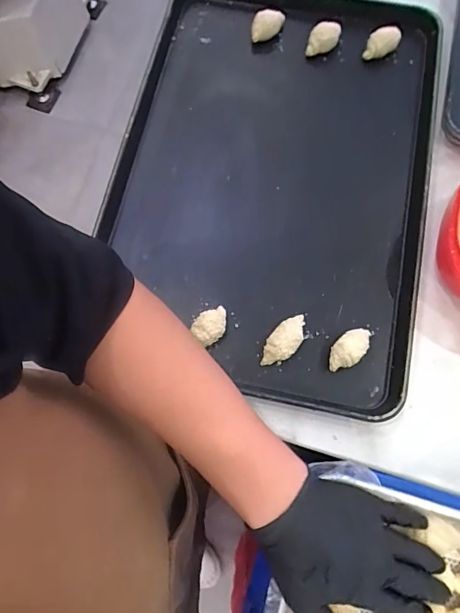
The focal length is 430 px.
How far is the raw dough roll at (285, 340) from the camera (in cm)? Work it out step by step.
Opposite edges: (303, 314), (261, 366)
Physical span: about 7.9 cm
Apparent span = sqrt((303 - 261)^2 + (366 - 314)^2) = 67 px
Depth = focal length * physical span / apparent span = 430 * 7.9 / 67 = 50.7 cm
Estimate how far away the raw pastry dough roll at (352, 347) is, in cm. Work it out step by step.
Opposite edges: (329, 370), (368, 330)
Physical span: about 6.6 cm
Apparent span = sqrt((368 - 329)^2 + (370 - 330)^2) = 56 px
Depth = focal length * physical span / apparent span = 430 * 6.6 / 56 = 50.7 cm
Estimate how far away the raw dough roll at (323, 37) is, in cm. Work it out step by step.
Opposite edges: (307, 39), (339, 39)
Physical span: about 4.5 cm
Apparent span = 339 - 307 = 32 px
Depth = focal length * physical span / apparent span = 430 * 4.5 / 32 = 60.5 cm
